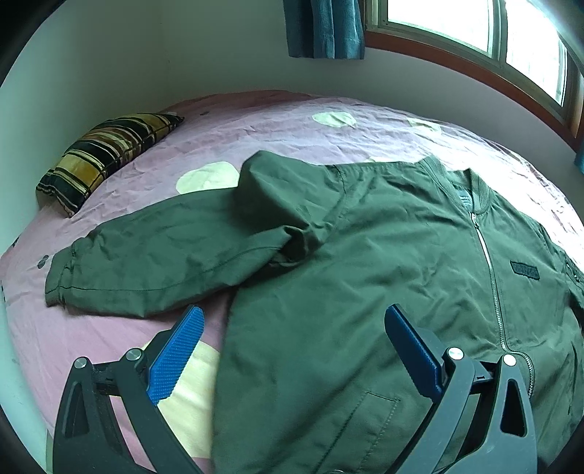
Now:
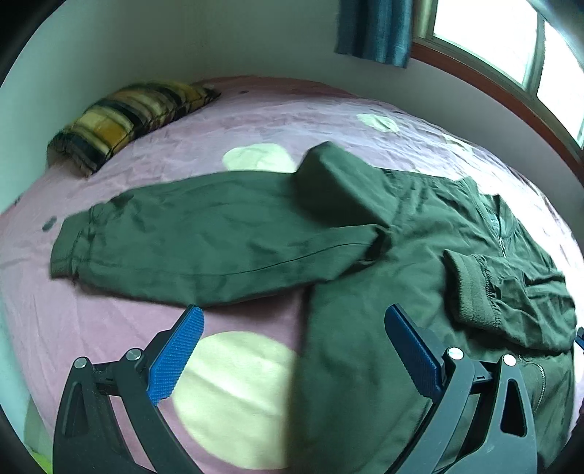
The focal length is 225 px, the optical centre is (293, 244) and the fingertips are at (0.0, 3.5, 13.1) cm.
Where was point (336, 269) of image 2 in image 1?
[239, 275]
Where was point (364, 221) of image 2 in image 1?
[285, 223]
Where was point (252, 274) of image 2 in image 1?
[181, 285]
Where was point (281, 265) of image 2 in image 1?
[202, 275]
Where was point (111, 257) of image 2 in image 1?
[85, 283]
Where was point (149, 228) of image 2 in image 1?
[112, 255]
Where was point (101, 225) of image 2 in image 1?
[79, 257]
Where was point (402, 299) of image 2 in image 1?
[324, 297]
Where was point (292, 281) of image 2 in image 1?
[204, 288]
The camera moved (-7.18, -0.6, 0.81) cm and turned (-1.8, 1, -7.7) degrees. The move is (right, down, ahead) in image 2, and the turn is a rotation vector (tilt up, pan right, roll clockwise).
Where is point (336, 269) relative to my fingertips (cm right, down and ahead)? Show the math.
In image 1: (239, 275)
Lens distortion: small
With the camera's turn undone = (239, 275) rotated by (1.8, -1, 7.7) degrees = (232, 260)
Parallax in x = 232 - 336 = -104 px
Pixels from centre = 232 - 293 = -61 px
Depth = (focal length * move right - pixels from centre * move ahead) / parallax = (225 * (-7.18) - (-61) * 0.81) / (-104) = (-1615.5 - (-49.41)) / (-104) = -1566.09 / (-104) = 15.1 cm
Right of the camera = (x - centre x) * depth / focal length = (336 - 293) * 15.1 / 225 = 2.9 cm
Down from the camera = (y - centre y) * depth / focal length = (269 - 244) * 15.1 / 225 = 1.7 cm
From the fingertips = (right, down, depth) - fingertips = (2.9, 1.7, 15.1) - (0.0, 3.5, 13.1) = (2.9, -1.8, 2.0) cm
Is that point where the fingertips would close? no
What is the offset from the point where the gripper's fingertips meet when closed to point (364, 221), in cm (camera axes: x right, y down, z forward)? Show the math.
In image 1: (285, 223)
Lens distortion: small
With the camera's turn undone = (285, 223) rotated by (1.8, -1, 7.7) degrees = (284, 215)
Parallax in x = 284 - 364 = -80 px
Pixels from centre = 284 - 293 = -9 px
Depth = (focal length * move right - pixels from centre * move ahead) / parallax = (225 * (-7.18) - (-9) * 0.81) / (-80) = (-1615.5 - (-7.29)) / (-80) = -1608.21 / (-80) = 20.1 cm
Right of the camera ~ 6.6 cm
Down from the camera ~ -2.2 cm
From the fingertips = (right, down, depth) - fingertips = (6.6, -2.2, 20.1) - (0.0, 3.5, 13.1) = (6.6, -5.7, 7.0) cm
Is that point where the fingertips would close? no
